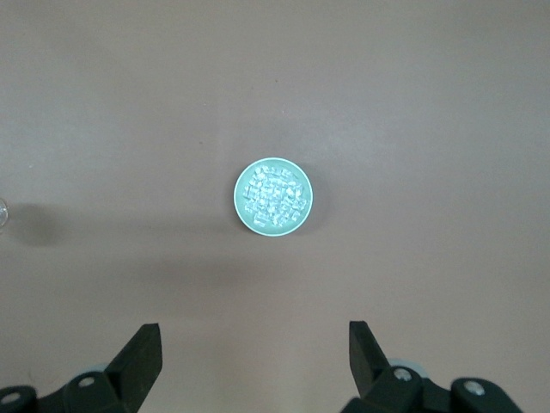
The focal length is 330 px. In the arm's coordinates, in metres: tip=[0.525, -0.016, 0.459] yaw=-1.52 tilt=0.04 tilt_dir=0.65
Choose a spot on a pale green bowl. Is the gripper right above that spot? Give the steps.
Pale green bowl: pixel (270, 230)
Spot straight below the gripper: (273, 220)
Offset right in the image ≈ -0.006 m
Offset up in the image ≈ -0.017 m
Image right, in the arm's axes = (cos(yaw), sin(yaw)) = (cos(-1.52), sin(-1.52)) = (0.051, -0.999)
Image up, in the arm's axes = (-sin(yaw), cos(yaw)) = (0.999, 0.051)
Move = offset right × image right + offset up × image up = -0.006 × (0.051, -0.999) + (-0.017) × (0.999, 0.051) = (-0.017, 0.005) m
Goal = tip + move = (0.525, -0.016) + (-0.017, 0.005) = (0.508, -0.011) m
Length of the move = √((-0.017)² + 0.005²) = 0.018 m
Lined up (within 0.02 m)? 0.018 < 0.02, so yes
